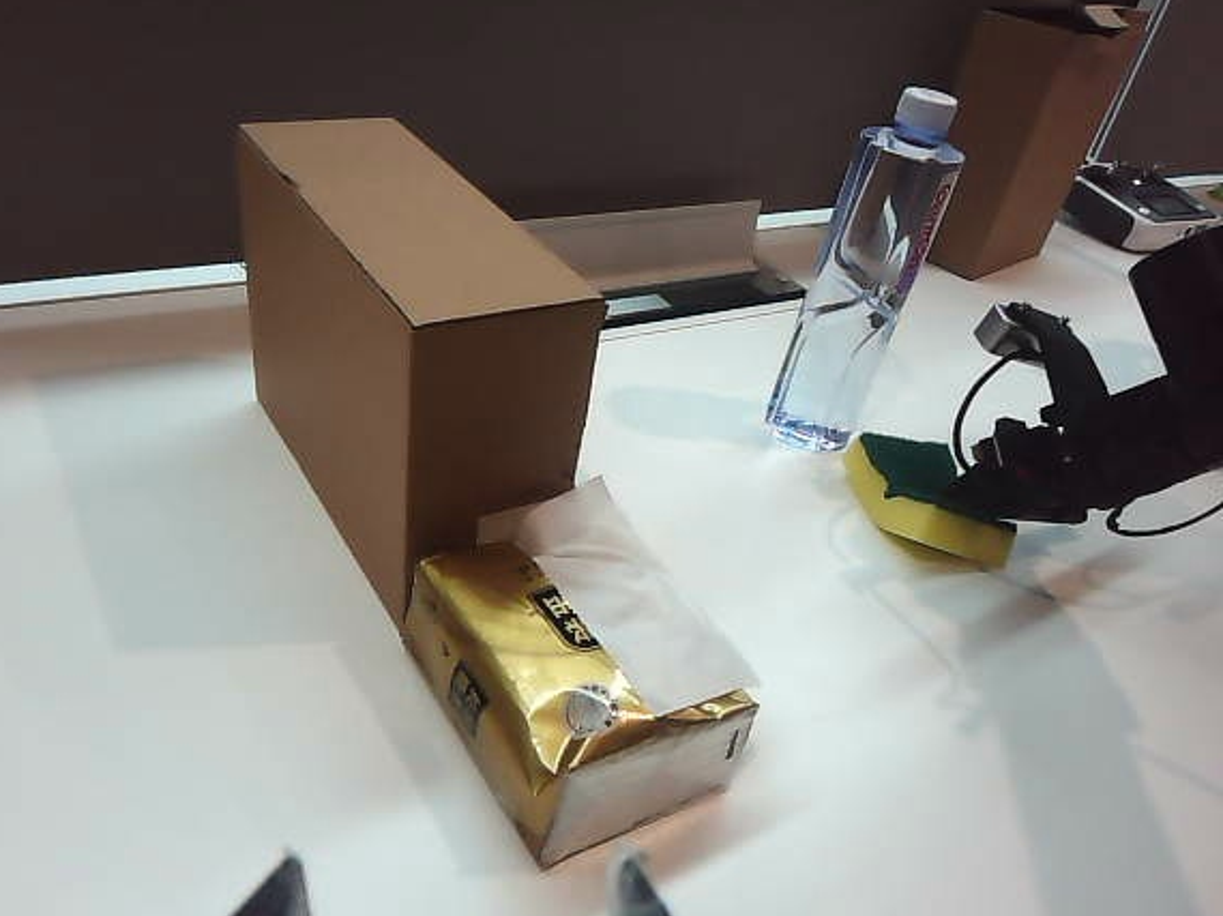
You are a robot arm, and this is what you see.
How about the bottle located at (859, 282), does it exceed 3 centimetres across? Yes
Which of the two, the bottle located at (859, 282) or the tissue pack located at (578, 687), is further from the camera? The bottle
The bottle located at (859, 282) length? 23.4 centimetres
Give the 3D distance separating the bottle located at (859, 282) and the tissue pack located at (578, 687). 35.9 centimetres
